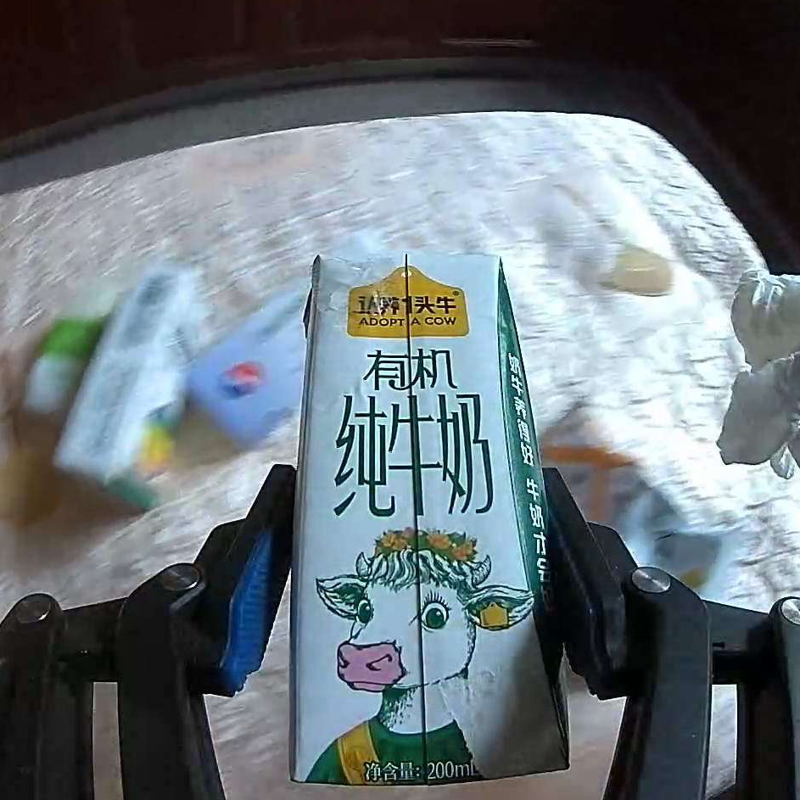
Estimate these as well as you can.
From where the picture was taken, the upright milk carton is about 3.7 in away.
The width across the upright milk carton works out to 1.8 in.
